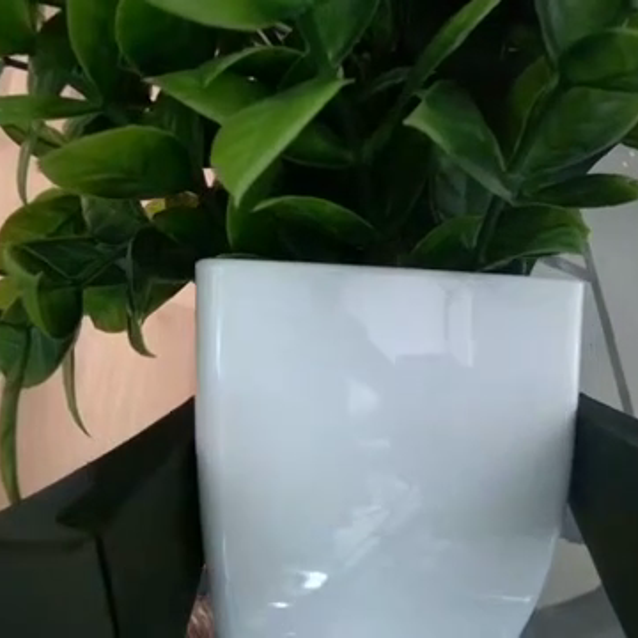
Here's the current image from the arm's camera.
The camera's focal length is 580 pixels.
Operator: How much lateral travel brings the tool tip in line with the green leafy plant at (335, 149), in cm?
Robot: Left 1.1 centimetres
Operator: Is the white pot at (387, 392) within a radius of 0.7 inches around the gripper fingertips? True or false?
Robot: False
